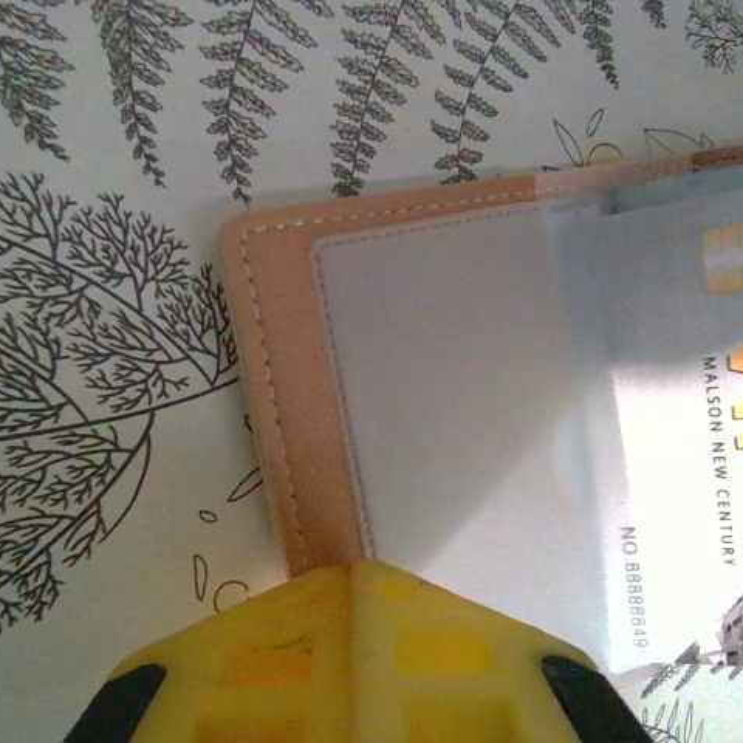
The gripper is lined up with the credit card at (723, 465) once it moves 6.9 cm to the right and 0.8 cm up.
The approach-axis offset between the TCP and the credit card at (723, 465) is 2.3 cm.
